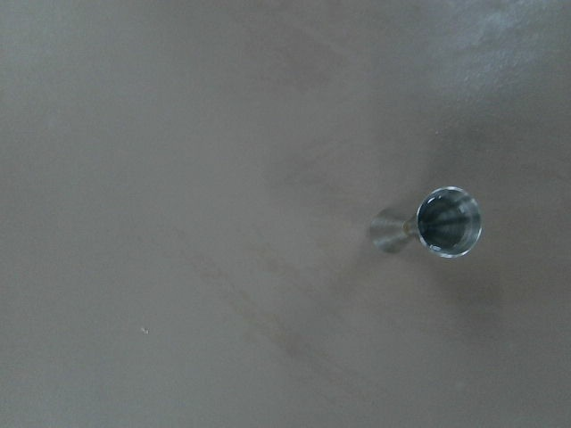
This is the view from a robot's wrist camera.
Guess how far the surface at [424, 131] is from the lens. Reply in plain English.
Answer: Along the camera's viewing axis, the surface at [424, 131] is 41.1 cm out.
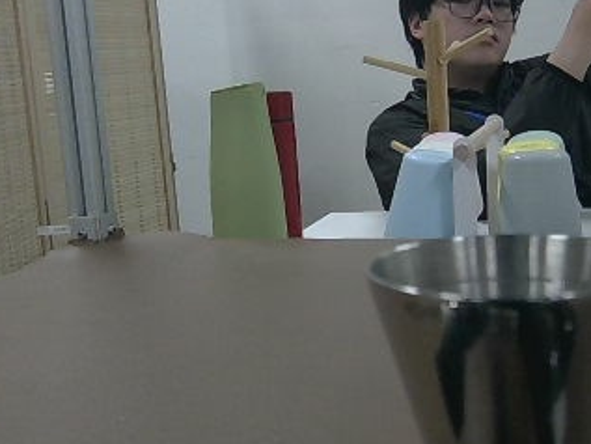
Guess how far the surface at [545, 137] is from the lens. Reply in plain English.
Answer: Along the camera's viewing axis, the surface at [545, 137] is 85.2 cm out.
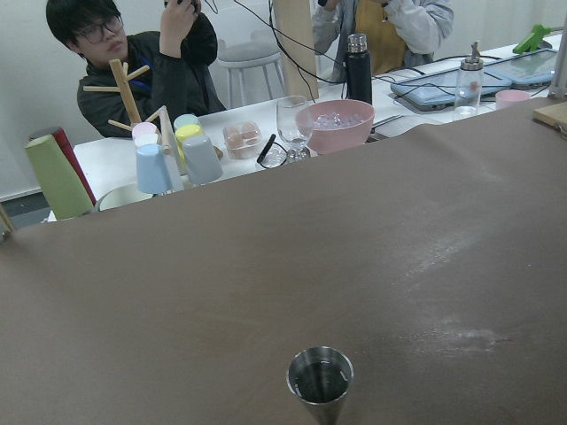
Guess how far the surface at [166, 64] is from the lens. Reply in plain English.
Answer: Along the camera's viewing axis, the surface at [166, 64] is 119.5 cm out.
